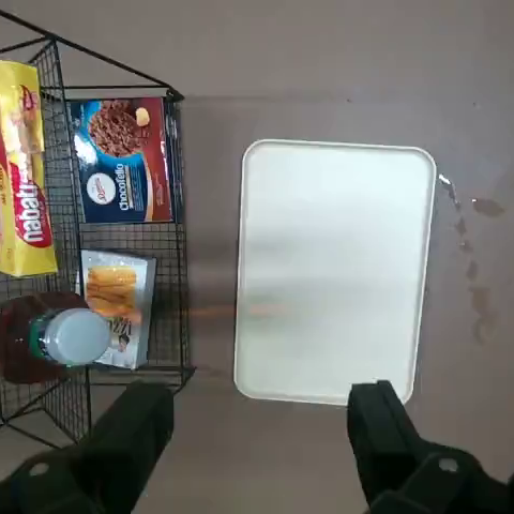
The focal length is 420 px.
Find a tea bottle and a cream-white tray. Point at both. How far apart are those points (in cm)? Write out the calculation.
Tea bottle: at (27, 337), depth ≈ 31.1 cm
Cream-white tray: at (332, 267), depth ≈ 60.0 cm
Offset in the image plane ≈ 26.6 cm
Depth offset = 60.0 - 31.1 = 28.9 cm
Total distance = √(offset in the image plane² + depth offset²) = √(26.6² + 28.9²) = 39.3 cm
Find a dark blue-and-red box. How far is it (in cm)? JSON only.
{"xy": [125, 160], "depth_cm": 53.0}
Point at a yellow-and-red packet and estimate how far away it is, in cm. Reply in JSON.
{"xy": [16, 171], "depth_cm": 37.7}
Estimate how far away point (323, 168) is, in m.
0.580
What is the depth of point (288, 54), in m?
0.563
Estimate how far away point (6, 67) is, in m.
0.370
